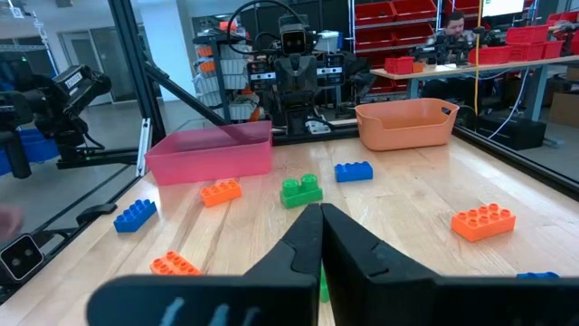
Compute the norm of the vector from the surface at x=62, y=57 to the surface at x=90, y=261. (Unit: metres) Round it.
~5.00 metres

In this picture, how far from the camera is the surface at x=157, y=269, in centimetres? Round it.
~32 centimetres

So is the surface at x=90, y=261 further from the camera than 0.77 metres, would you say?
no

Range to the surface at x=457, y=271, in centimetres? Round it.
~30 centimetres

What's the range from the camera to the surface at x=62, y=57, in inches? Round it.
~160 inches

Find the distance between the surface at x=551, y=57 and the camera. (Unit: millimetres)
~2211 millimetres

